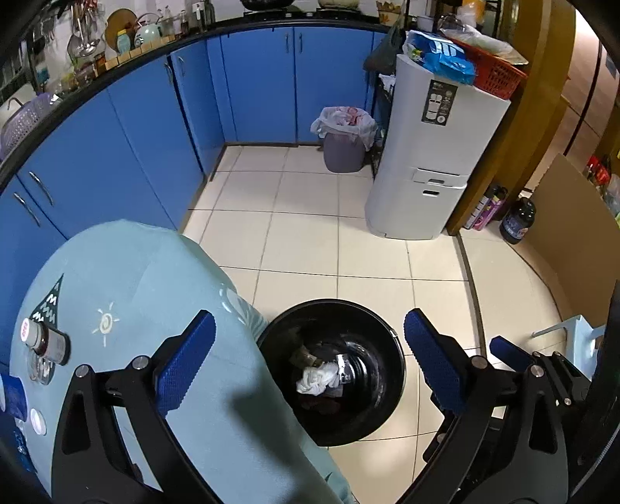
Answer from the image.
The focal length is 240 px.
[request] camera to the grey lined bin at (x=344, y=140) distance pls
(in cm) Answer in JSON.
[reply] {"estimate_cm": 105.3}
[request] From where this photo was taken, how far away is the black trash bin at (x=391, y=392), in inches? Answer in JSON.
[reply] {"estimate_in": 11.9}
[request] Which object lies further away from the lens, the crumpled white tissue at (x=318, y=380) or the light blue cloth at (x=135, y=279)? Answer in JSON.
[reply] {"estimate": "crumpled white tissue"}
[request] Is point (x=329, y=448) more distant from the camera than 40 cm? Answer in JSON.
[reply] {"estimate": true}
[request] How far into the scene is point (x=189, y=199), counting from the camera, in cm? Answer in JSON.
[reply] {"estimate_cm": 105.0}
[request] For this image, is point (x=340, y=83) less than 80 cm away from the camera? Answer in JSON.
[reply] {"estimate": false}
